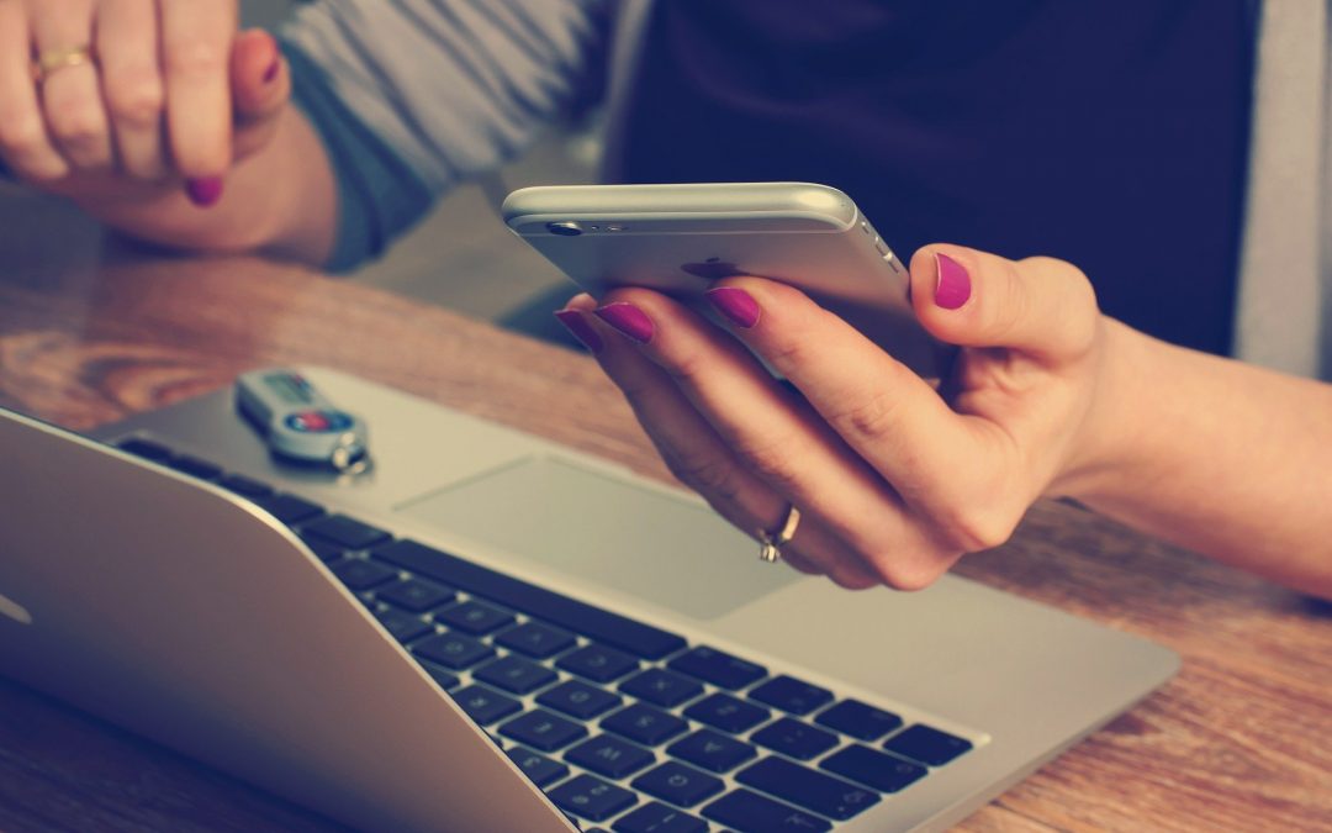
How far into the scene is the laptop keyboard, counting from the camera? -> Estimated at 20.3 in.
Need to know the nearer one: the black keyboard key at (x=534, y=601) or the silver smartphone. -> Going with the silver smartphone.
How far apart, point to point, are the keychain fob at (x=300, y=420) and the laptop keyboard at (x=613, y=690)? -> I get 6.1 in.
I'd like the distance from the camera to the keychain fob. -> Depth: 24.8 in.
